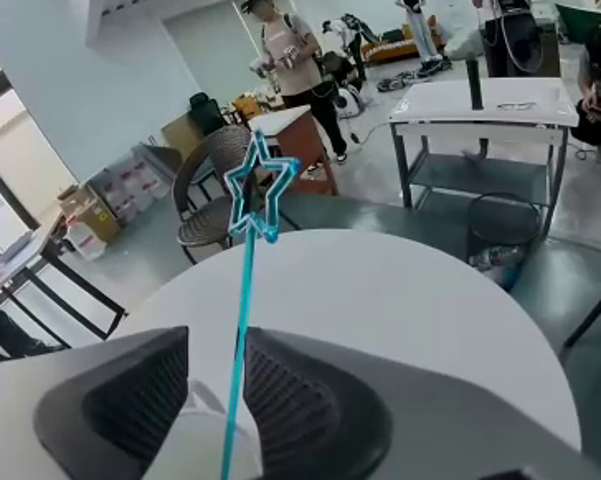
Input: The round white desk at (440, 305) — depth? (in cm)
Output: 23.9 cm
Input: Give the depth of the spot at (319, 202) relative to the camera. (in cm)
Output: 166.8 cm
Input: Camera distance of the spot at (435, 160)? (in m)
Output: 1.278 m
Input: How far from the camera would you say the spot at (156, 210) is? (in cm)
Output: 268.3 cm
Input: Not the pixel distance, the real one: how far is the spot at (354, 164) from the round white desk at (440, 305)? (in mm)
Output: 2313 mm
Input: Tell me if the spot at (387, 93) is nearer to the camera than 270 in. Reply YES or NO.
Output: YES
